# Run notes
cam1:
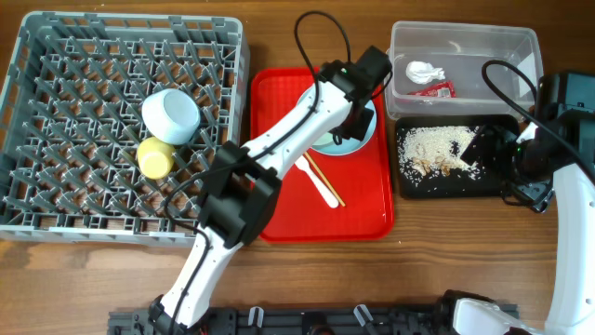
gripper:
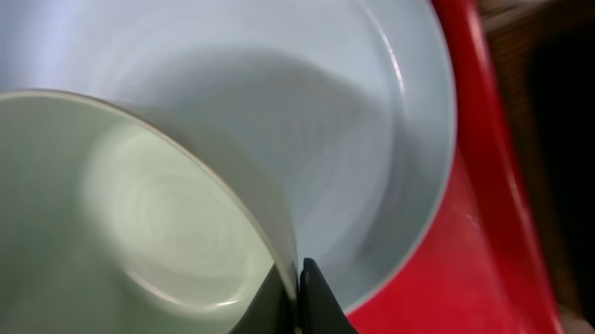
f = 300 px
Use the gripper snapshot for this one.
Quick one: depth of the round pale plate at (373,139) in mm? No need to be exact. 134
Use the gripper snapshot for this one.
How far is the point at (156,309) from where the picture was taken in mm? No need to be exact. 123
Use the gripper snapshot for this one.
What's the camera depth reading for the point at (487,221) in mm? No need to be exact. 148
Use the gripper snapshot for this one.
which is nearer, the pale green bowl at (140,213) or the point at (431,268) pale green bowl at (140,213)
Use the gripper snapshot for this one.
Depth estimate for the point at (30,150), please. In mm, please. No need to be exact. 101
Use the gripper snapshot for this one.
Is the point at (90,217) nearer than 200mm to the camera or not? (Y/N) Y
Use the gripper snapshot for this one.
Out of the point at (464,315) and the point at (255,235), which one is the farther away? point at (464,315)
